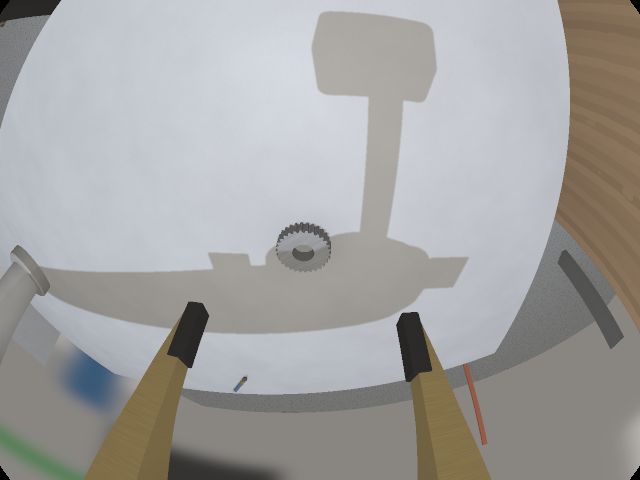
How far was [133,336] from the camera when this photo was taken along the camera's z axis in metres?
0.25

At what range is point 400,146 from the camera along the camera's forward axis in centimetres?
10.5

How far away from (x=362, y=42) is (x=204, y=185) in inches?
4.07

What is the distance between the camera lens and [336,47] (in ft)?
0.26

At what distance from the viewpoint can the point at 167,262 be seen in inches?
6.10

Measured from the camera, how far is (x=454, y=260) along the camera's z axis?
15.1 centimetres

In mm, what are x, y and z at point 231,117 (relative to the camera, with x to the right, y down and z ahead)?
(-40, -56, 97)

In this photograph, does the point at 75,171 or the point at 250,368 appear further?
the point at 250,368

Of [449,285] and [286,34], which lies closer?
[286,34]

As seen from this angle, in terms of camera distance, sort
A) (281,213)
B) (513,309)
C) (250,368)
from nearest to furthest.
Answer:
(281,213)
(513,309)
(250,368)

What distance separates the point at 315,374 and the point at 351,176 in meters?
0.26

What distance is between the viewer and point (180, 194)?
4.76 inches

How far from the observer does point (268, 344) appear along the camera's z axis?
22.4 centimetres

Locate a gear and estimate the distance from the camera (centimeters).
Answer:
(303, 237), 12.9 centimeters

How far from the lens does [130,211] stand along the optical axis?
0.13 m

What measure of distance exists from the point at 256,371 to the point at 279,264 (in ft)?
0.68

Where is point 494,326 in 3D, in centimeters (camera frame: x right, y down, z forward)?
(19.9, 9.9, 21.7)

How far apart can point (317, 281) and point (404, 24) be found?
155 millimetres
